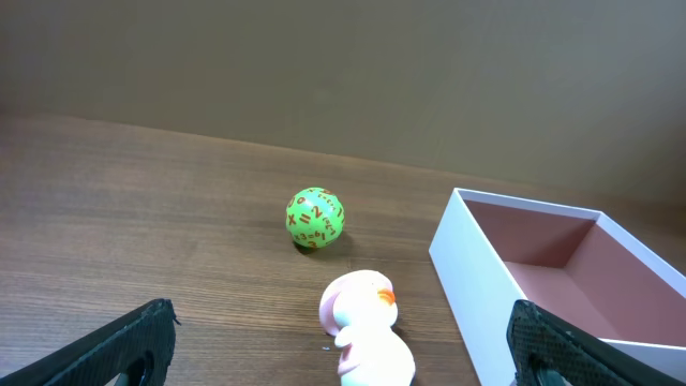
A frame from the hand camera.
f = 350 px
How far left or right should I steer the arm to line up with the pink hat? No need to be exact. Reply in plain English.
Taken left-right from the claw, the pink hat is located 2 cm to the right.
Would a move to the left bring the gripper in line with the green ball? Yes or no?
yes
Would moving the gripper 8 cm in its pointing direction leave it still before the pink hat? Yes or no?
yes
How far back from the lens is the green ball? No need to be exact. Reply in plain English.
The distance from the camera to the green ball is 35 cm.
